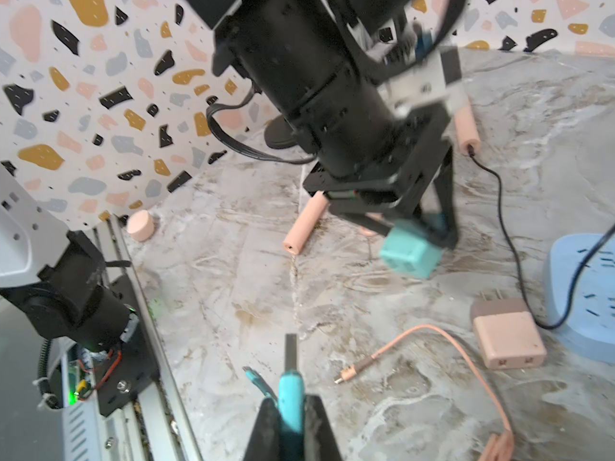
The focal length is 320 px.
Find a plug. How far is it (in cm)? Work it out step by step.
Pixel: (505, 327)
Endpoints: (479, 342), (534, 323)
Apparent size = √((534 - 479)² + (342 - 323)²) = 58 px
True size ≈ 4.3 cm
Depth = focal length × true size / apparent size = 320 × 4.3 / 58 = 23.7 cm
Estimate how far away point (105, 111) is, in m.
0.590
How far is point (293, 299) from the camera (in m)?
0.371
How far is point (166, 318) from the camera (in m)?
0.421
